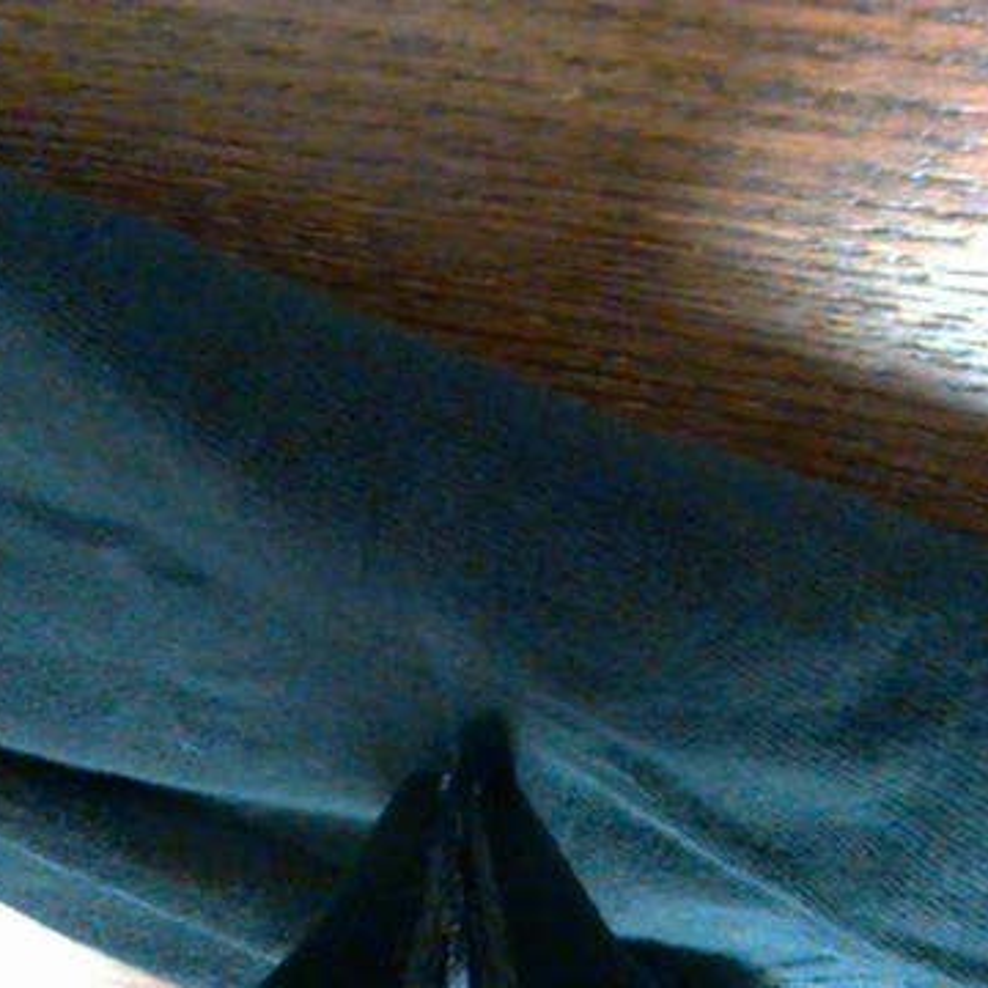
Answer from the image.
Query: In a straight line, how far is the navy cloth near (89, 550) from the fingertips?
Result: roughly 4.8 centimetres
